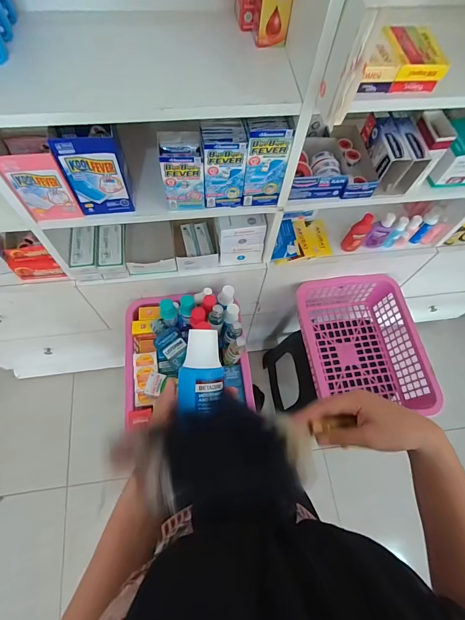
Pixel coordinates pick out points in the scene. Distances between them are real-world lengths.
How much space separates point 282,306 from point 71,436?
0.972 metres

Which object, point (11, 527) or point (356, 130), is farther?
point (11, 527)

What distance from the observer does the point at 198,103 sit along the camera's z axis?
1.922 ft

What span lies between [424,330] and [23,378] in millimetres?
1858

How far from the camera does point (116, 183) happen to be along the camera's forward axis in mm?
585

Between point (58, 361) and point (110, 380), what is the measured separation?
0.224 m

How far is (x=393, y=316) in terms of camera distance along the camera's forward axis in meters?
0.993

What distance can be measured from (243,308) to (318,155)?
592 millimetres

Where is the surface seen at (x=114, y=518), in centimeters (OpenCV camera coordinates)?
(-12.4, 22.0, 34.6)

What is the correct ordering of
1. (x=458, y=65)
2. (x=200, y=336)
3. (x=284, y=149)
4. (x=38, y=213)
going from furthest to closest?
(x=458, y=65), (x=38, y=213), (x=284, y=149), (x=200, y=336)

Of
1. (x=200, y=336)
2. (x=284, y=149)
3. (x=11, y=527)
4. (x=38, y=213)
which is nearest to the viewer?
(x=200, y=336)

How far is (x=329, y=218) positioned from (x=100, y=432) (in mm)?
1192

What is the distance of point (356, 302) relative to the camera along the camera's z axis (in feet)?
3.531

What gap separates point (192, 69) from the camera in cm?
57.7

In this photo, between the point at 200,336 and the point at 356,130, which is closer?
the point at 200,336

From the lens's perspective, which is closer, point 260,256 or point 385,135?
point 385,135

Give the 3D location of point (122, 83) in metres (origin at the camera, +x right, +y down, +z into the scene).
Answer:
(-0.190, -0.393, 0.569)

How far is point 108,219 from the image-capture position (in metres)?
0.664

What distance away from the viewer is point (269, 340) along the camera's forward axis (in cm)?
149.3

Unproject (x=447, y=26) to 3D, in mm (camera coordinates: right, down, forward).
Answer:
(422, -557, 647)

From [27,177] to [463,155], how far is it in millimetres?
815

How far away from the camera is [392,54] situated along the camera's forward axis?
473mm

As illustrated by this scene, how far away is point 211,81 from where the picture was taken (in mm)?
579
